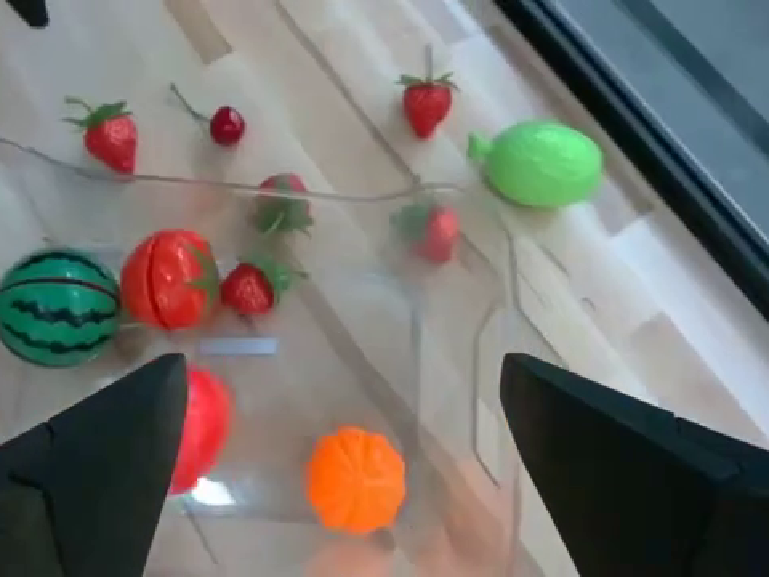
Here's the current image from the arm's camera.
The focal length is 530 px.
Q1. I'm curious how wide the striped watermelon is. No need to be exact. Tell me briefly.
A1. Somewhere near 6 centimeters.

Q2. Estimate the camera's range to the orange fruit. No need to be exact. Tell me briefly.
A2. Around 26 centimeters.

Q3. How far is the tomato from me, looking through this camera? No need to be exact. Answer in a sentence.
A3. The camera is 26 centimeters from the tomato.

